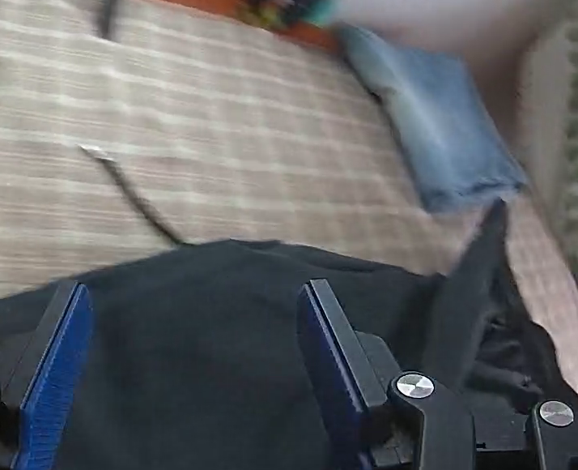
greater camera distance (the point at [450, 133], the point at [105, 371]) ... the point at [450, 133]
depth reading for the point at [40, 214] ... 0.290 m
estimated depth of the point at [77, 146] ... 0.330 m
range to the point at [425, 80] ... 0.645 m
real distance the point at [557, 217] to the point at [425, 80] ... 0.368 m
